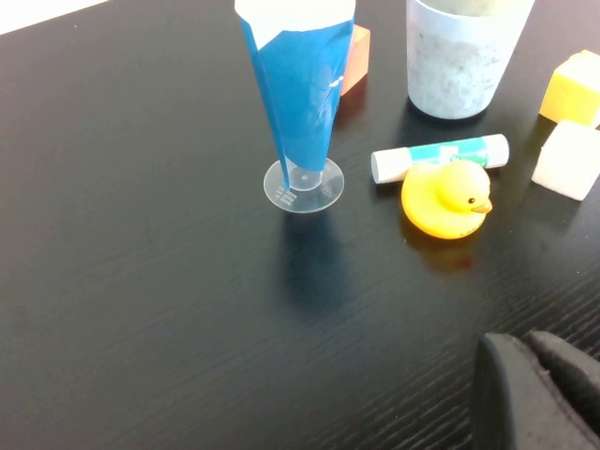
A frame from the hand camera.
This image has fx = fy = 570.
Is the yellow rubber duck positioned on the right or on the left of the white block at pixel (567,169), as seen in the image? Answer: left
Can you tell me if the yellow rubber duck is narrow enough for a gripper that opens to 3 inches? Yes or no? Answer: yes
